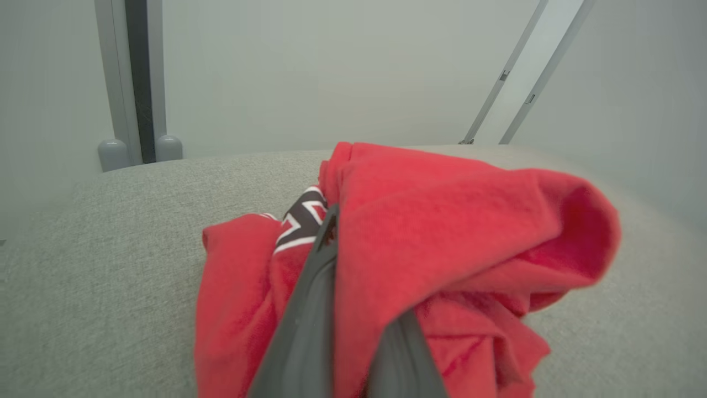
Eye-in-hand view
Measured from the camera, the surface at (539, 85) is 931 millimetres away.
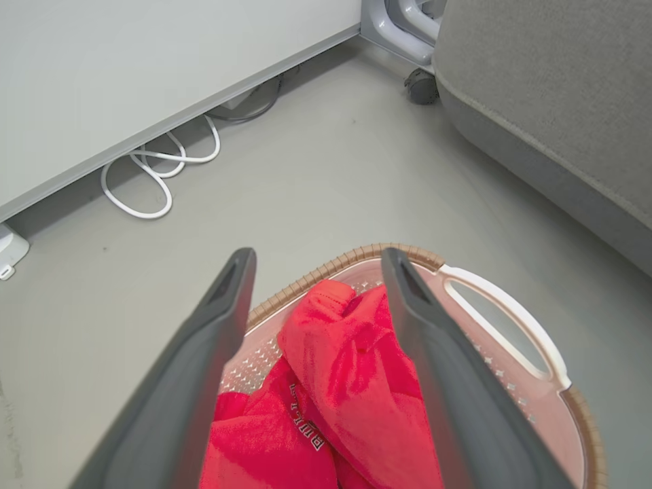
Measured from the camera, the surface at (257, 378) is 293 millimetres away.
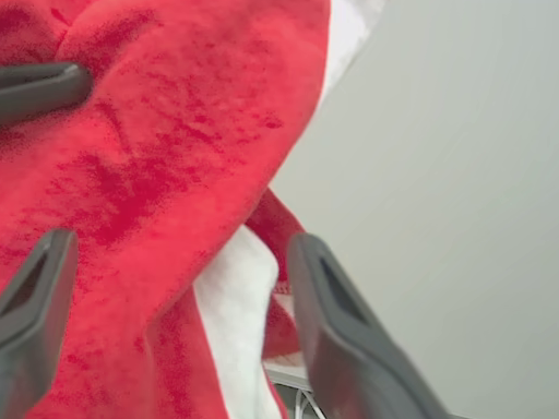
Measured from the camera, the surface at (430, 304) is 662 millimetres away.
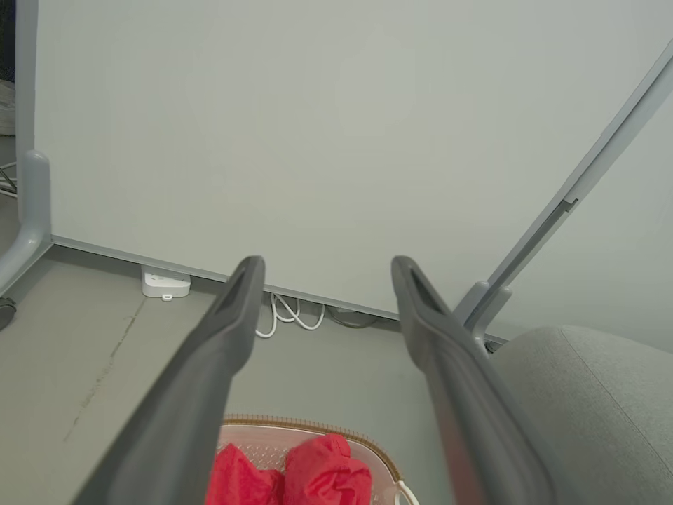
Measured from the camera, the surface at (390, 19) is 499 millimetres away.
